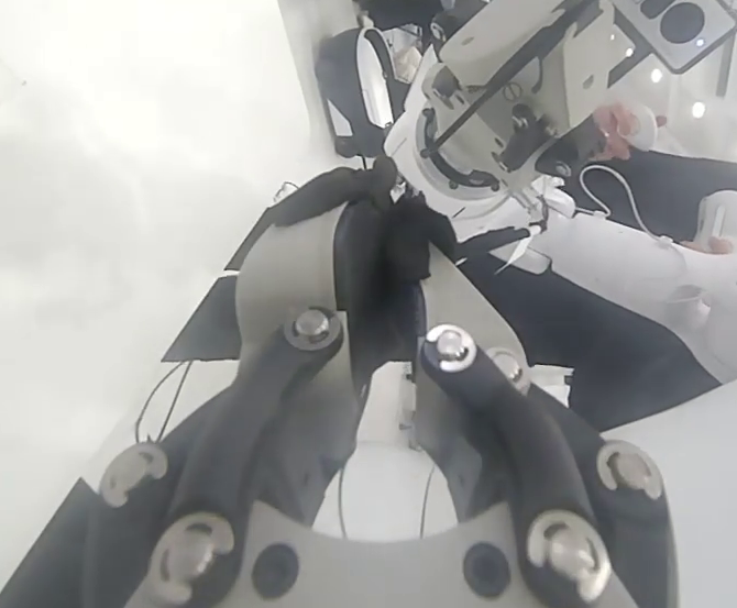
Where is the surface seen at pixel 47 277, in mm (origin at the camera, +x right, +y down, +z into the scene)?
(-205, -21, 328)

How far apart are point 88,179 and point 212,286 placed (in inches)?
8.49

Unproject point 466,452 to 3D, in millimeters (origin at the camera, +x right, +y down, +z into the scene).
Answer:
(17, 24, 87)

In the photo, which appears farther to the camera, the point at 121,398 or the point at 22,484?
the point at 121,398

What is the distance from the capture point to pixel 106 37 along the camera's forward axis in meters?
0.361

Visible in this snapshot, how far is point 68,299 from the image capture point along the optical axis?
34.3 centimetres

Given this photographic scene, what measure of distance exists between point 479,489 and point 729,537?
28.9 cm

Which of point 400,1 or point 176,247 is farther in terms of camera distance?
point 400,1

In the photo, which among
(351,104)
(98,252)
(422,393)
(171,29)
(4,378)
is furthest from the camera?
(351,104)

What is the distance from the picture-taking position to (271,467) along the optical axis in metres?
0.082

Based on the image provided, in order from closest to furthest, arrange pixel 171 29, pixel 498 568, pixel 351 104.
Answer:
pixel 498 568, pixel 171 29, pixel 351 104

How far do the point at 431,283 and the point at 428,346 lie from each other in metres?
0.022

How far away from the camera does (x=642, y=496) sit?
7.3 centimetres

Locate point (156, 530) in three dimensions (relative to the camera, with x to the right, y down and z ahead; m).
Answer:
(-0.028, 0.029, 0.075)

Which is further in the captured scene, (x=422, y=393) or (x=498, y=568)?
(x=422, y=393)

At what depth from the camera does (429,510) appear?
1.216ft

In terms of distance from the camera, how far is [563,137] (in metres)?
0.178

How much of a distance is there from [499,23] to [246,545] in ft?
0.506

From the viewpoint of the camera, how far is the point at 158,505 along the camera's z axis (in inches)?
3.02

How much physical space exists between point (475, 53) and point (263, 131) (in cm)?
50.5

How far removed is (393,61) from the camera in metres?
2.694

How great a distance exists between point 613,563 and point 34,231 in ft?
1.168

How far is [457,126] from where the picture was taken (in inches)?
8.98
